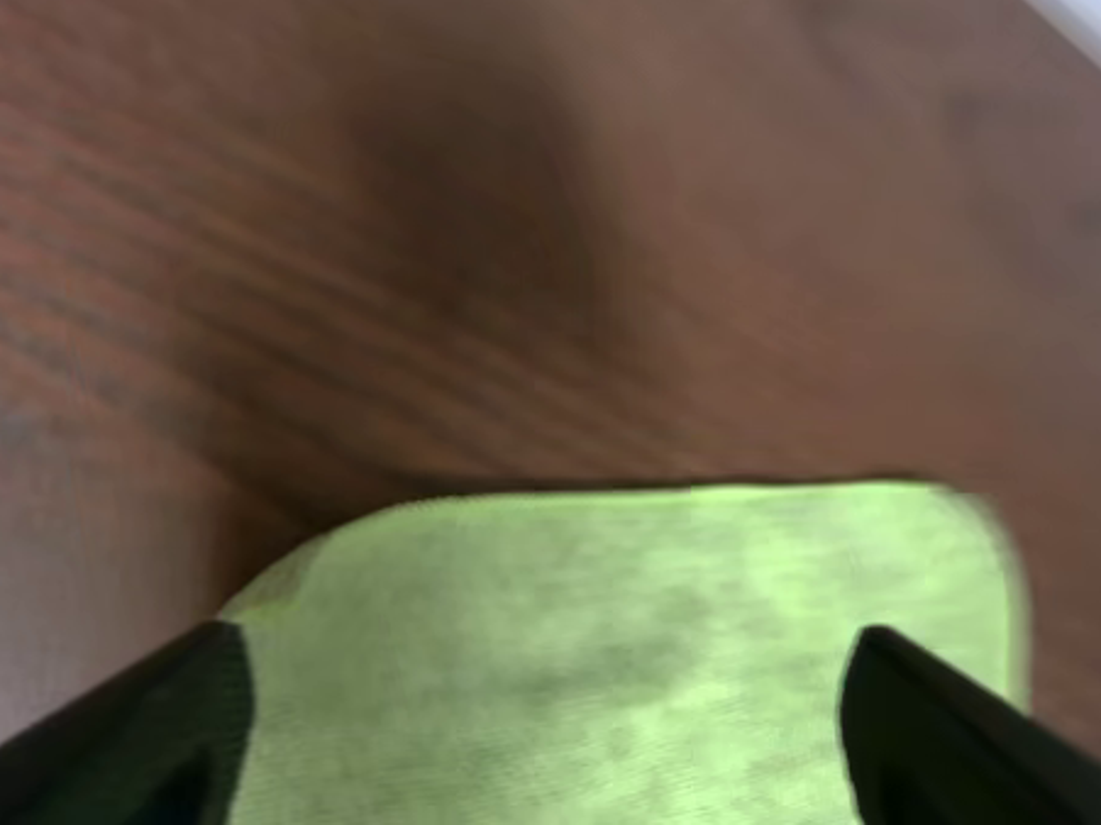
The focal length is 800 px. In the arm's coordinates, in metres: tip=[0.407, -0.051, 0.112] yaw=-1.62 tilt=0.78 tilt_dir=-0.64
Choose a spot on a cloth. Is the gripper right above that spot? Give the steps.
Cloth: at (543, 657)
Going straight down, the gripper lands at: (301, 589)
Gap right in the picture ≈ 0.070 m
Gap up in the picture ≈ -0.022 m
Picture right, in the arm's axes = (cos(yaw), sin(yaw)) = (cos(-1.62), sin(-1.62)) = (-0.049, -0.999)
Picture up, in the arm's axes = (-sin(yaw), cos(yaw)) = (0.999, -0.049)
Move = gap right × picture right + gap up × picture up = 0.070 × (-0.049, -0.999) + (-0.022) × (0.999, -0.049) = (-0.025, -0.069) m
Target = tip + move = (0.407, -0.051) + (-0.025, -0.069) = (0.382, -0.120) m
Length of the move = √((-0.025)² + (-0.069)²) = 0.073 m
Lined up (within 0.02 m)? 0.073 ≥ 0.02, so no
